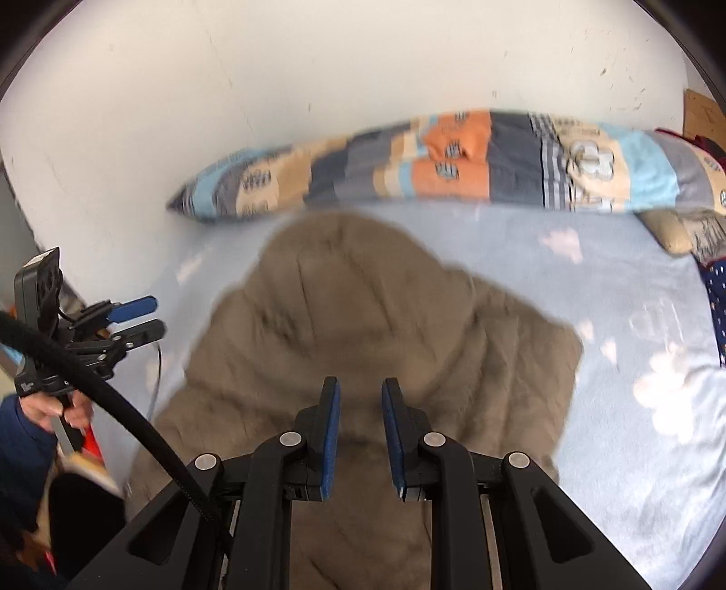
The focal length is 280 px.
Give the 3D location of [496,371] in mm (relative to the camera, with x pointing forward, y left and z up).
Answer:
(234, -129, -55)

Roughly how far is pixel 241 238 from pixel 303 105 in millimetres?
670

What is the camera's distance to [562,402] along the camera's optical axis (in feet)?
0.647

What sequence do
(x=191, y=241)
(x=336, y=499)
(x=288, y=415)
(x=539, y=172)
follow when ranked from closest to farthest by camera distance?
(x=336, y=499)
(x=288, y=415)
(x=539, y=172)
(x=191, y=241)

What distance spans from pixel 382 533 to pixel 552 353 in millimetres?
227

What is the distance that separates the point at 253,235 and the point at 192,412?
57.3 cm

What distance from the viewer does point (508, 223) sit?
18.47 inches

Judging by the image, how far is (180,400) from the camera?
33.6 centimetres

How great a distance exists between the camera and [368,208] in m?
0.645

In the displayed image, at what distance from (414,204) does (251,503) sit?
64.4cm

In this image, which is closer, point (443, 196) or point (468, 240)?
point (468, 240)

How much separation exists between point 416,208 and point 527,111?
625 mm

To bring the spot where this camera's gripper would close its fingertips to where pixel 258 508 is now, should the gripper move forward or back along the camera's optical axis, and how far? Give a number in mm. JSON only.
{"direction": "back", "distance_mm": 82}

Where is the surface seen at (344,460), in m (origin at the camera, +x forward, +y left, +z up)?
(0.234, 0.014, -0.139)

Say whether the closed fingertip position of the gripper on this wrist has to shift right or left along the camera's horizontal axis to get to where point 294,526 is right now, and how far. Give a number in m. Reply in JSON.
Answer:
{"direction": "left", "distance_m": 0.060}

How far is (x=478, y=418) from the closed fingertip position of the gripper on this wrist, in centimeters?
14.7

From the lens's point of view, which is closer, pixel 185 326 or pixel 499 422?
pixel 499 422

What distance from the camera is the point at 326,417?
3.36 inches

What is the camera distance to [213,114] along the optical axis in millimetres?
885

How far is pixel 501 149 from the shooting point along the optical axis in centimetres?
44.8

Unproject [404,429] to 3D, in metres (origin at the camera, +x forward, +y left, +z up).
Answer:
(0.082, -0.014, -0.037)

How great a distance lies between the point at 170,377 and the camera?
0.448 m

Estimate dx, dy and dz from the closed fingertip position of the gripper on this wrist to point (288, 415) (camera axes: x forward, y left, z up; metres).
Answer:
(0.155, 0.078, -0.077)

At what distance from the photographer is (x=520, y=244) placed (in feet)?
1.392

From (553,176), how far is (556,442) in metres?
0.492

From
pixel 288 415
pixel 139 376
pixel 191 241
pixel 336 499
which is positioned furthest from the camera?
pixel 191 241
